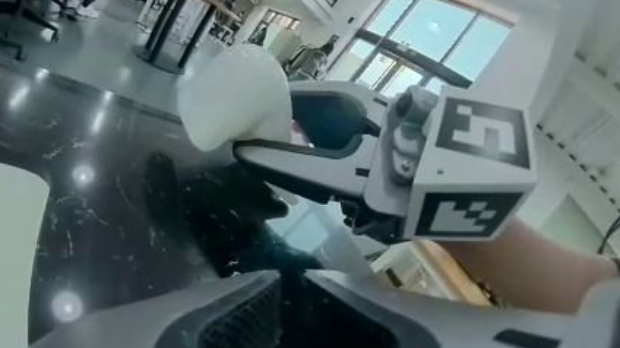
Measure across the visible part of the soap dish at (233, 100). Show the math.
Real span ≈ 7.9 cm
Edge pixels: (178, 103), (289, 89)
Span in the image = sqrt((289 - 178)^2 + (103 - 89)^2) = 112 px
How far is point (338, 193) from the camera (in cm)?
14.1
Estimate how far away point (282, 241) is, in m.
0.18
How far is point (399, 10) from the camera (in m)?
4.25
